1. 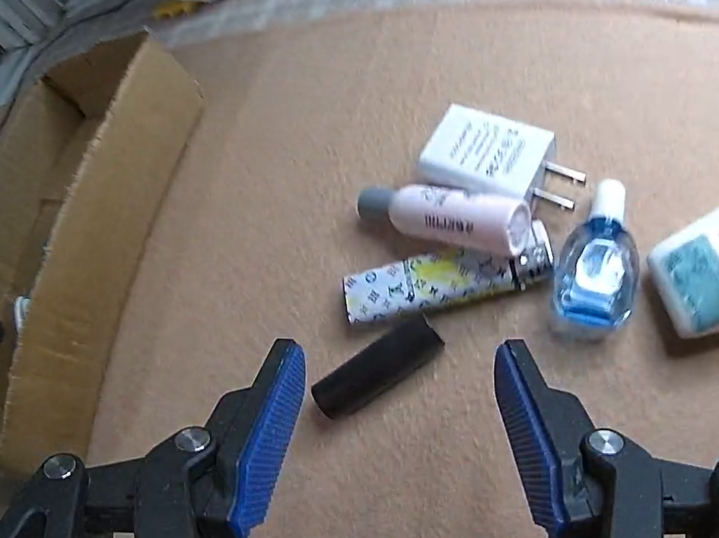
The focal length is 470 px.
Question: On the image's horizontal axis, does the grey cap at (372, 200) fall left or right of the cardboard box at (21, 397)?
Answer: Right.

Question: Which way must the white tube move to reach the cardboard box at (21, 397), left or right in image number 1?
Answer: Left.

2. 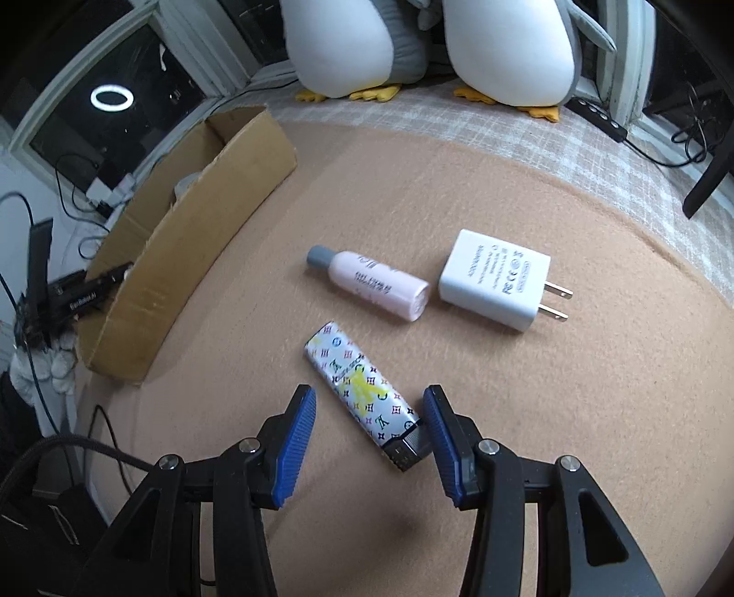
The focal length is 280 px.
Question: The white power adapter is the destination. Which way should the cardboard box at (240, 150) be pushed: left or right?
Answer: Right.

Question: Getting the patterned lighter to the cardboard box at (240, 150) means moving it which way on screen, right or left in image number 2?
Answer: Left.

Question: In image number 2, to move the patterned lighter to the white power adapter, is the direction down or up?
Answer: Up.

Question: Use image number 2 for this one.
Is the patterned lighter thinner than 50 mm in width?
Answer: Yes.

